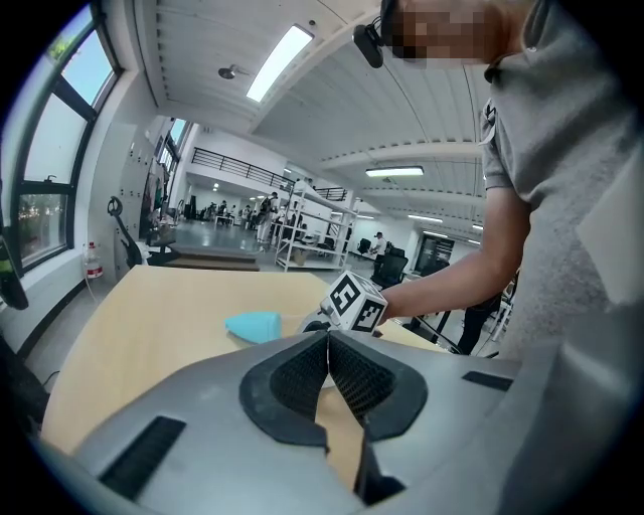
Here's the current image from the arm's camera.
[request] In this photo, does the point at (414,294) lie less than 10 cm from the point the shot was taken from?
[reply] No.
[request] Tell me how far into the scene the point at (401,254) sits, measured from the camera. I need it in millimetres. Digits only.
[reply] 3117
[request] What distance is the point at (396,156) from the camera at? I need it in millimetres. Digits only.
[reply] 2307
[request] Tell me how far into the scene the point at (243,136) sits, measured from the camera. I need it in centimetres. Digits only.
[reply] 246.4
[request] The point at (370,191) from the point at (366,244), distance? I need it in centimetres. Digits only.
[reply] 176.6
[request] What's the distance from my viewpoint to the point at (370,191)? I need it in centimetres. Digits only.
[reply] 459.1
